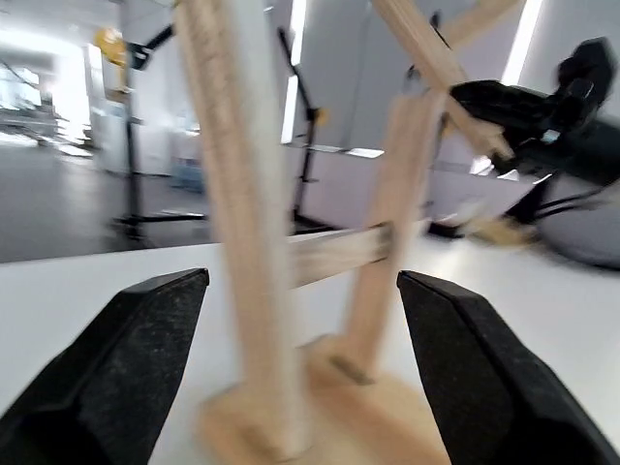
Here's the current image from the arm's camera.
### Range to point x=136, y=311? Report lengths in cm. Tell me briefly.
Approximately 6.3 cm.

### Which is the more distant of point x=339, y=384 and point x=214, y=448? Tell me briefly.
That's point x=339, y=384.

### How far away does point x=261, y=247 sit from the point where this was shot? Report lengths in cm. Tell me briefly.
I'd say 12.4 cm.

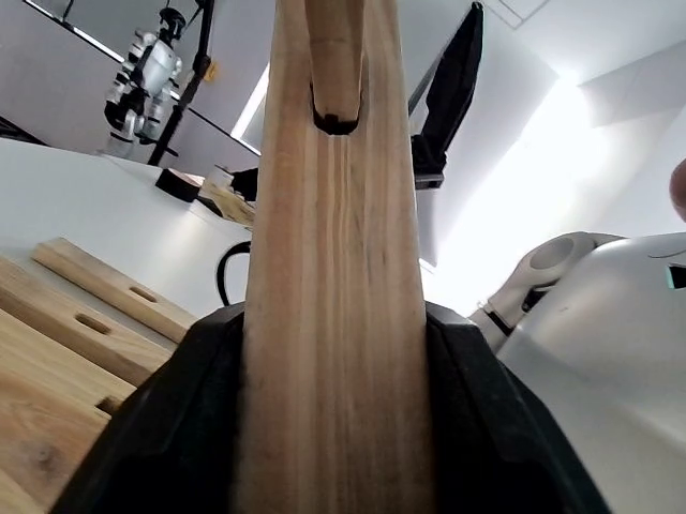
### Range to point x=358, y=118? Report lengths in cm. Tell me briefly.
Approximately 9.0 cm.

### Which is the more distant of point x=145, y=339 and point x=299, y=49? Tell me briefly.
That's point x=145, y=339.

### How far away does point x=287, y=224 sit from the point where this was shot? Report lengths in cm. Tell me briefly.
I'd say 8.1 cm.

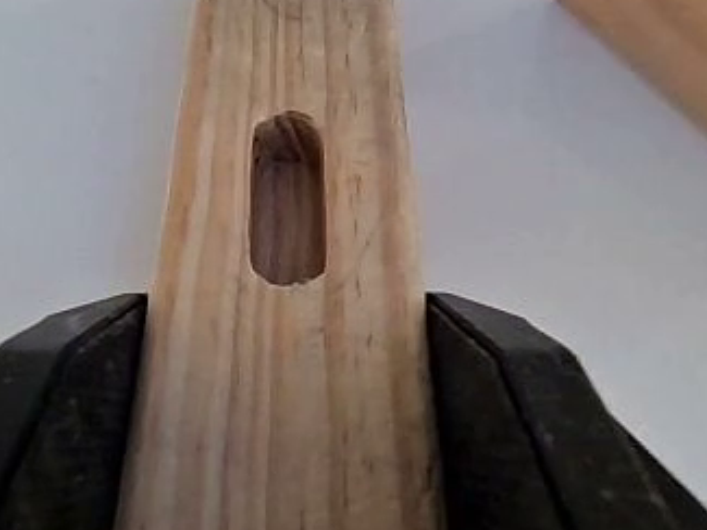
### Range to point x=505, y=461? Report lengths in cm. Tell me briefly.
Approximately 6.8 cm.

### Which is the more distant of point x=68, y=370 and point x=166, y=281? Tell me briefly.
That's point x=166, y=281.

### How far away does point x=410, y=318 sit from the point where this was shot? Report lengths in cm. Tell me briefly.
I'd say 9.1 cm.

